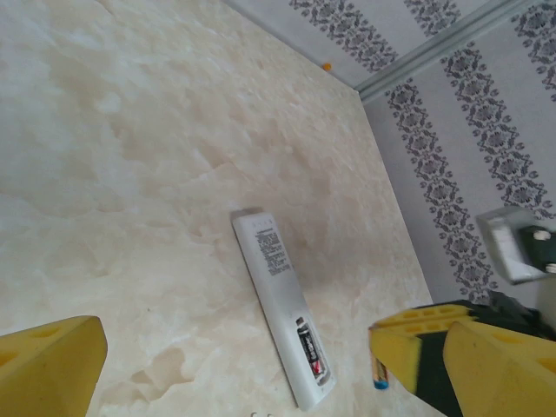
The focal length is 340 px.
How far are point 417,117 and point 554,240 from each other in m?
0.66

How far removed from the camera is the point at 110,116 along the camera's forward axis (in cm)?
26.4

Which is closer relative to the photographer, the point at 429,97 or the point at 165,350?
the point at 165,350

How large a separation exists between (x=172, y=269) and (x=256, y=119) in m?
0.23

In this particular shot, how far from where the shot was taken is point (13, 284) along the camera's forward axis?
0.595 ft

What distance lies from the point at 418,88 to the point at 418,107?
0.145 feet

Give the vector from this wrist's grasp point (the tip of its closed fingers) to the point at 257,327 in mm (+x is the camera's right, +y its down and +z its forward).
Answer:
(-14, 68, 207)

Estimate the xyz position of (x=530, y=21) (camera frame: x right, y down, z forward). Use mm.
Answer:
(490, -361, 643)

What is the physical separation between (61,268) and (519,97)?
31.13 inches

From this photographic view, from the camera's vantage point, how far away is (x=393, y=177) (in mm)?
795

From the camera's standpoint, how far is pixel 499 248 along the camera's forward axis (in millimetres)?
191

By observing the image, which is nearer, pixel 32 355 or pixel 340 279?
pixel 32 355

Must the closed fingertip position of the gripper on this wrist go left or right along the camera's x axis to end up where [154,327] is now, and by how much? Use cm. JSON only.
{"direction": "left", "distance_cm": 8.1}

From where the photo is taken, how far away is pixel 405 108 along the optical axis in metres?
0.79

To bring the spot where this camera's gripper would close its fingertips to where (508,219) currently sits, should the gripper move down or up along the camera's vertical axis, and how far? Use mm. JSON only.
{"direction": "up", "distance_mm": 30}

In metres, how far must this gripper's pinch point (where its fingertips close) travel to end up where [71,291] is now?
0.16

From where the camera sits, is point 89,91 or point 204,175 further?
point 204,175

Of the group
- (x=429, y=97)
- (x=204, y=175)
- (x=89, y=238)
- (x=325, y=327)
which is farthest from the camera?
(x=429, y=97)

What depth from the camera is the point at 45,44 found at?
24.4cm

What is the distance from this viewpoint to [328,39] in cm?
65.3

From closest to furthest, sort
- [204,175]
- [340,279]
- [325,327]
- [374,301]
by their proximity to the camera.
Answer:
1. [204,175]
2. [325,327]
3. [340,279]
4. [374,301]

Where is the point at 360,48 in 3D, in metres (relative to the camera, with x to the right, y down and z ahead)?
(0.183, -0.337, 0.701)

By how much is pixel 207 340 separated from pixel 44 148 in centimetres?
17.4

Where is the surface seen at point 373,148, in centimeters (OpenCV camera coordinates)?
(21.2, -13.3, 71.8)

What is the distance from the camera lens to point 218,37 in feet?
1.38

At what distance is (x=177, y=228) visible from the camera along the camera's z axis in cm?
27.5

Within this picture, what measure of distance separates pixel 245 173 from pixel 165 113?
0.10 meters
